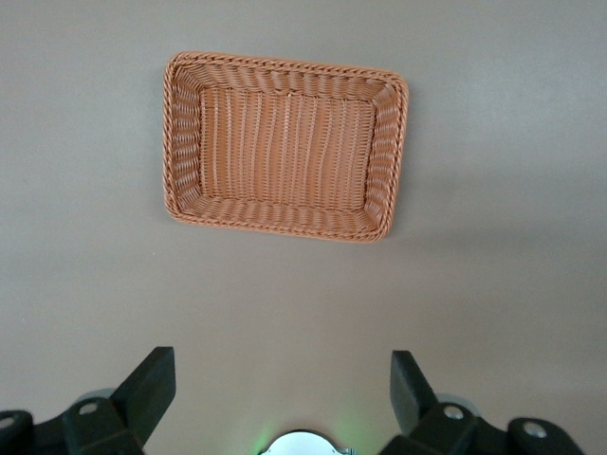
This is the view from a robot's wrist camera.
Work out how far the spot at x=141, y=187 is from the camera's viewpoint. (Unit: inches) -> 24 inches
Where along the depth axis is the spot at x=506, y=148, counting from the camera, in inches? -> 23 inches
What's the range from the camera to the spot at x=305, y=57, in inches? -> 22 inches
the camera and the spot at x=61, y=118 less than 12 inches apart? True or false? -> false
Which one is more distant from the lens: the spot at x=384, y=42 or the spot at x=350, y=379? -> the spot at x=350, y=379
